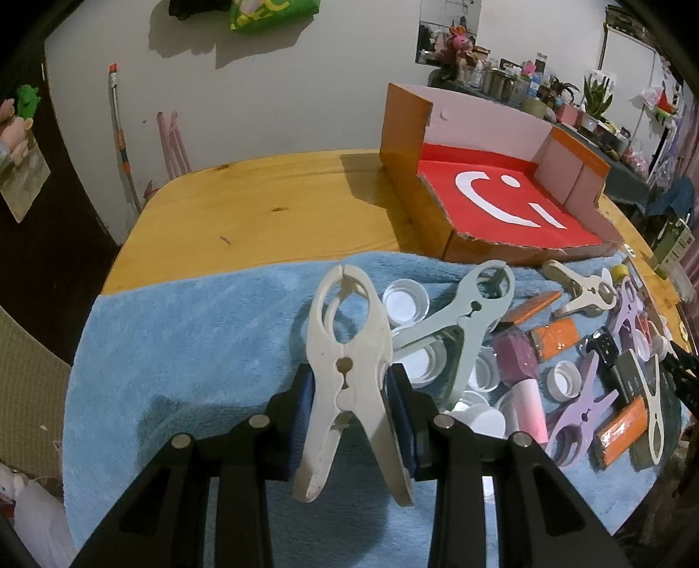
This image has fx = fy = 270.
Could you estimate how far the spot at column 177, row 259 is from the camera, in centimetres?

Estimated at 21.9 centimetres.

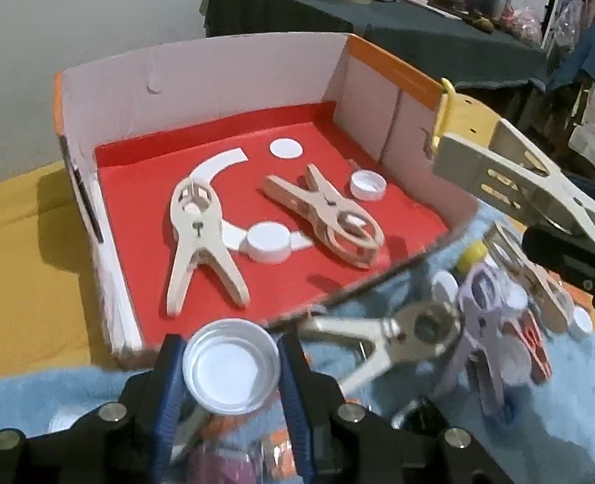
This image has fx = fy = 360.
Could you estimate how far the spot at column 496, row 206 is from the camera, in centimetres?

Estimated at 16.1 centimetres.

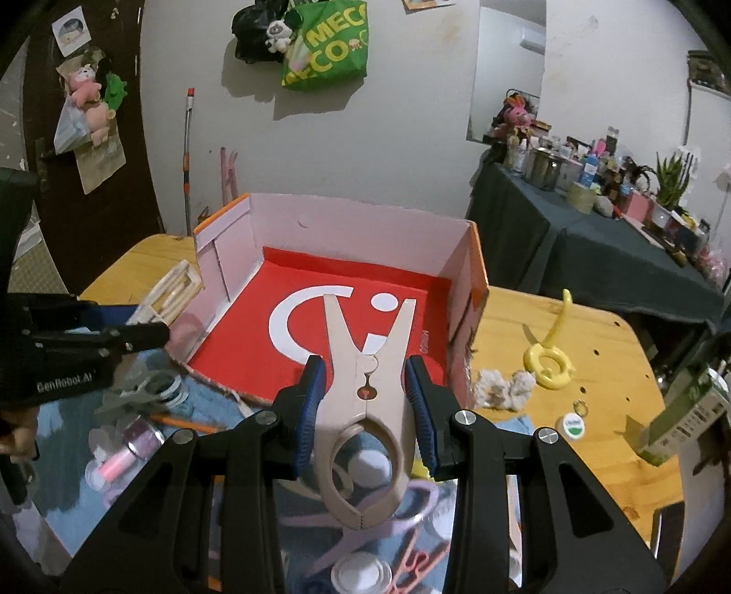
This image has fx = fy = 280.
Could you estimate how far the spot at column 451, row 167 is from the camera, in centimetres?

Estimated at 108.0 centimetres.

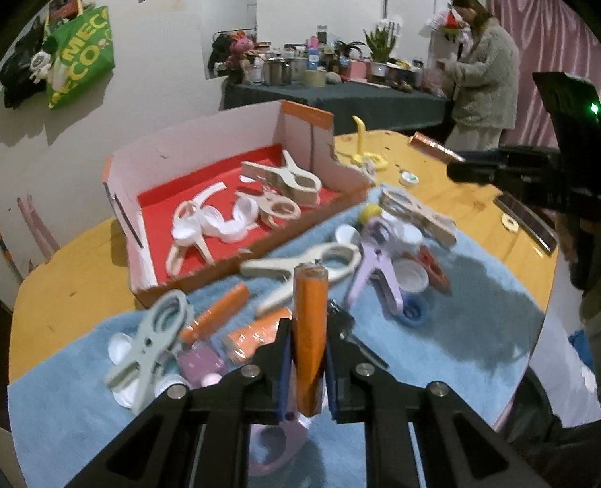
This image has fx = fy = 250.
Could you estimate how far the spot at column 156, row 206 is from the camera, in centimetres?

Estimated at 32.4 centimetres.

